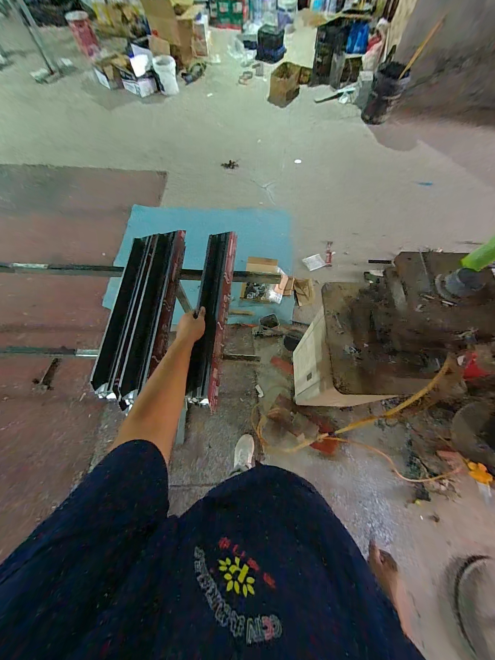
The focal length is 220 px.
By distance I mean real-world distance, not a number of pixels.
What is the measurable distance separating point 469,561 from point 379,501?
0.510 meters

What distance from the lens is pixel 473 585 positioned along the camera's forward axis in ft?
3.938

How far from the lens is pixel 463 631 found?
1150 millimetres

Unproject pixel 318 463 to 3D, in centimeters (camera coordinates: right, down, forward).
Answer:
(43.4, 81.5, 137.4)

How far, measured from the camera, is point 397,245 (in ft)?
6.822

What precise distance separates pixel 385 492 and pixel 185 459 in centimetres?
122.7

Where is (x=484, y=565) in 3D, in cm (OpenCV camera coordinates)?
(128.2, 127.5, 121.6)

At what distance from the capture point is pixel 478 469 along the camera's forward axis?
3.475 feet

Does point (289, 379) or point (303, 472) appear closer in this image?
point (303, 472)

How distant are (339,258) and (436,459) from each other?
5.448 ft

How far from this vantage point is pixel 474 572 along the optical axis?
121.6 cm

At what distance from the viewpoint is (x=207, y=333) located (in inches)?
25.25

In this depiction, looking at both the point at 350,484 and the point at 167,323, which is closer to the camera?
the point at 167,323

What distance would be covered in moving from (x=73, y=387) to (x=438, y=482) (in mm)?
2034

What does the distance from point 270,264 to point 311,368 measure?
107.5cm

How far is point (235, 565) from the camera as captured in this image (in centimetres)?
17.6

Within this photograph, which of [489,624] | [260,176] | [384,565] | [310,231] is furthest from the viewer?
[260,176]

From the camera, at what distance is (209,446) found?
4.711 ft

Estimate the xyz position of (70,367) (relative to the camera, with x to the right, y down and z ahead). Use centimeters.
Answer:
(-71.7, 15.3, 91.0)

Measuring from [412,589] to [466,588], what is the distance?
0.293m

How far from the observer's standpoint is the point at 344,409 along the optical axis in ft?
4.880

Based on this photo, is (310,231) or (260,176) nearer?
(310,231)

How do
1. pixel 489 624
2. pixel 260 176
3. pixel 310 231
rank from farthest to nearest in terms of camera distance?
pixel 260 176, pixel 310 231, pixel 489 624
